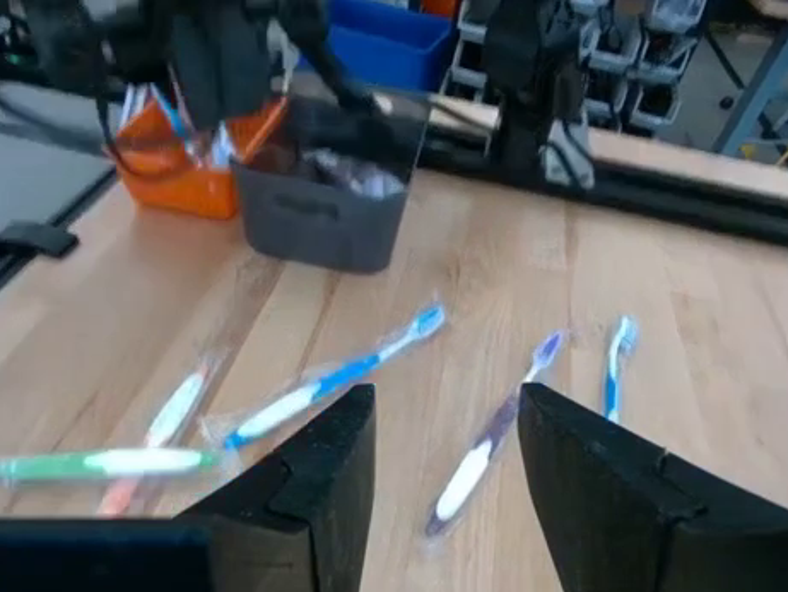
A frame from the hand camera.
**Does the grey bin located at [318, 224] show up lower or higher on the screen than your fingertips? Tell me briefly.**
The grey bin located at [318, 224] is higher in the image.

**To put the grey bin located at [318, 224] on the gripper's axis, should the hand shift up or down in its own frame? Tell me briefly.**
You'd move down.

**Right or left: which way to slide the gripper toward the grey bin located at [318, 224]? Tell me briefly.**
Left, judging by the image.

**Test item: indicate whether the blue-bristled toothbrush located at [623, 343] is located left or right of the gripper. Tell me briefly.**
I'm going with right.

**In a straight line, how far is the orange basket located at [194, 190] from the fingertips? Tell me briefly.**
I estimate 41.1 centimeters.

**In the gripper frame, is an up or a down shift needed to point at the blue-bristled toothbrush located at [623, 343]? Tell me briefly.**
It's down.

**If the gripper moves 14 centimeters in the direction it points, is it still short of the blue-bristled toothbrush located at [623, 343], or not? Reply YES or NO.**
YES

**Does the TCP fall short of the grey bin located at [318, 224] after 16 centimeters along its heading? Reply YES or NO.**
YES

